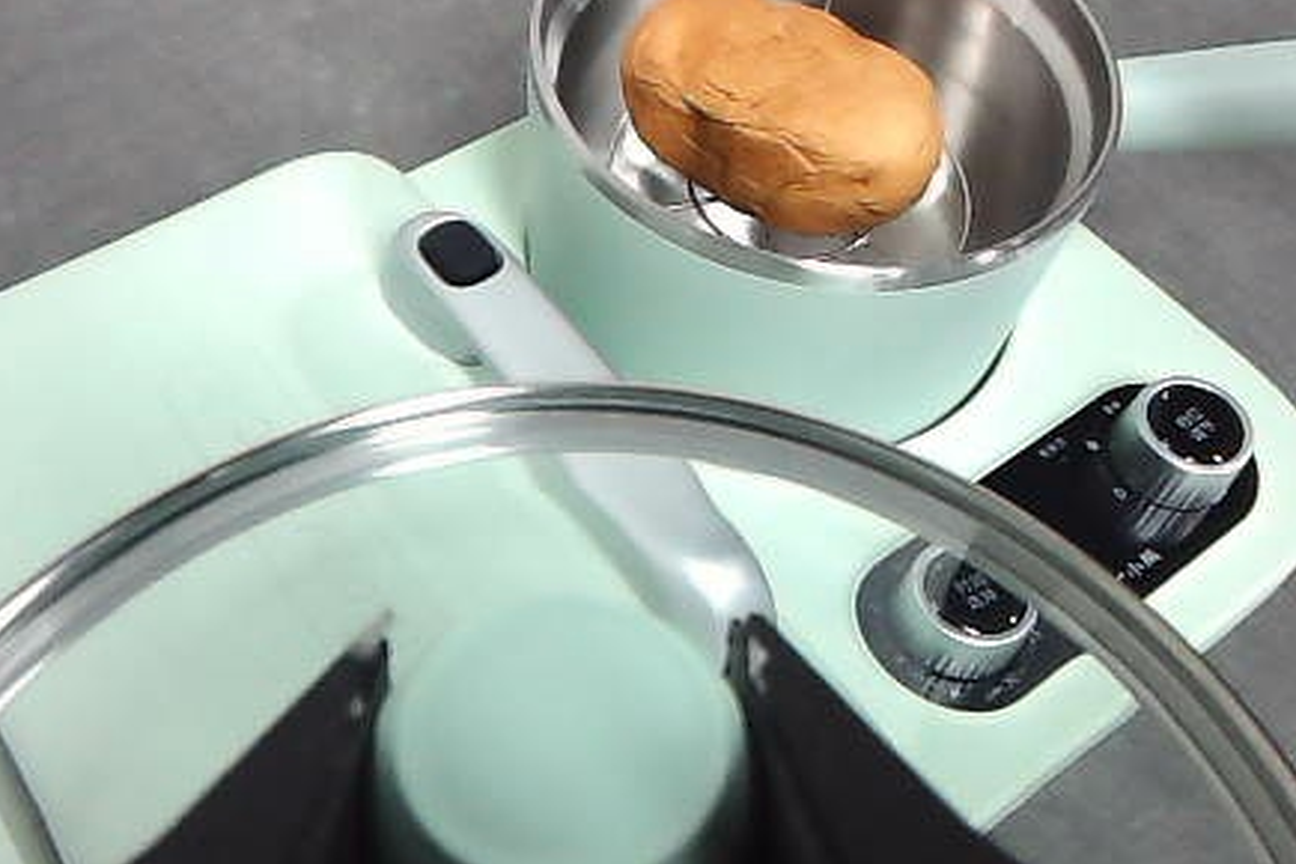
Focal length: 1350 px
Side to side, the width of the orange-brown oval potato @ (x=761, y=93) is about 2.4 in.
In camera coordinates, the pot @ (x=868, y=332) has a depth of 13.3 in.
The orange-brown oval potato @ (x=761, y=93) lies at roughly 14.4 in from the camera.
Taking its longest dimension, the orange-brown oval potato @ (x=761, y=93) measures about 3.6 in.
